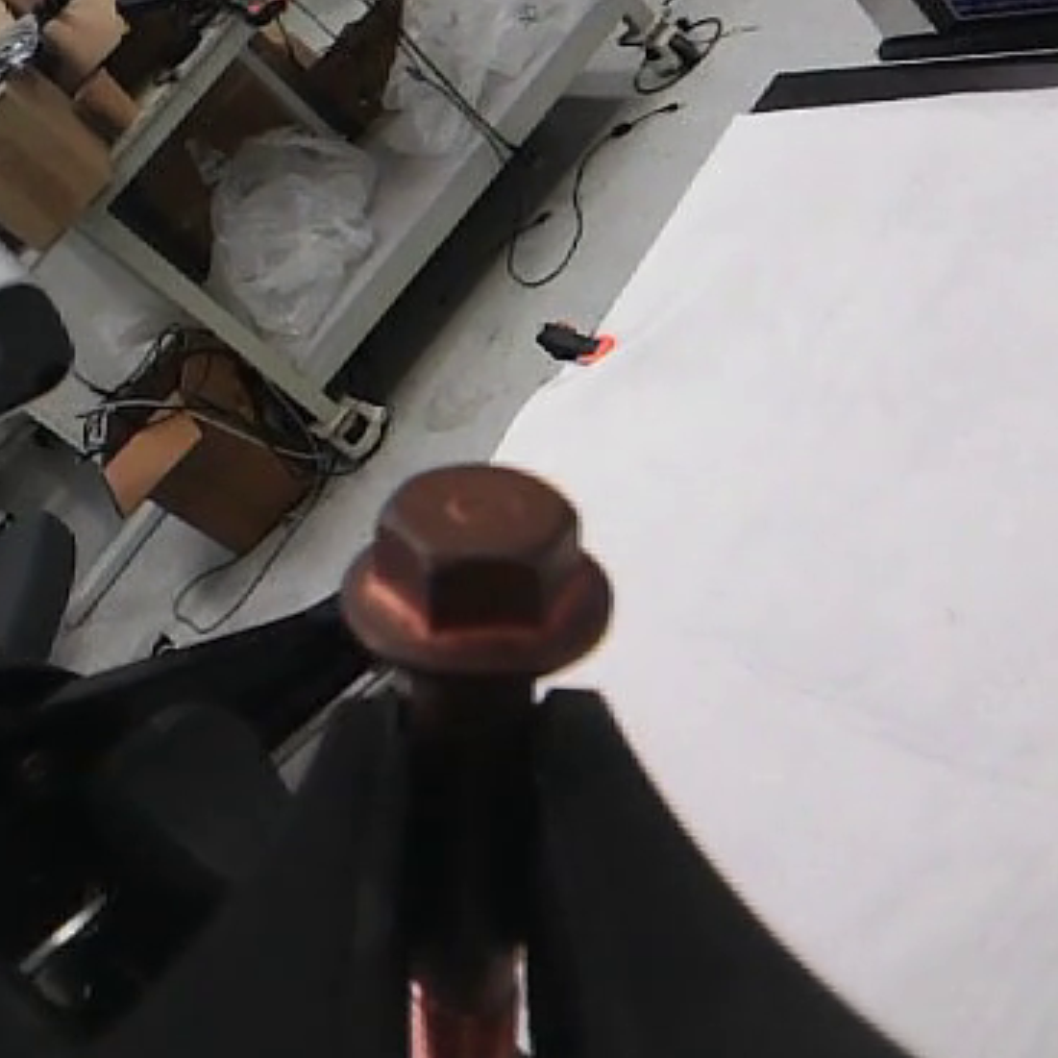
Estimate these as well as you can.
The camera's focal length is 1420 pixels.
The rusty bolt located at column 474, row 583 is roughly 1.8cm across.
